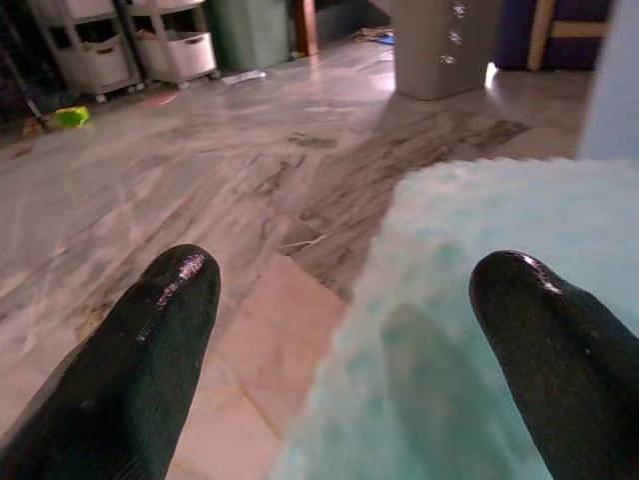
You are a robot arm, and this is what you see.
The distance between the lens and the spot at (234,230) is 0.93 meters.
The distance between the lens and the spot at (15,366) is 0.71 meters.
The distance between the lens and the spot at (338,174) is 1.09 meters.
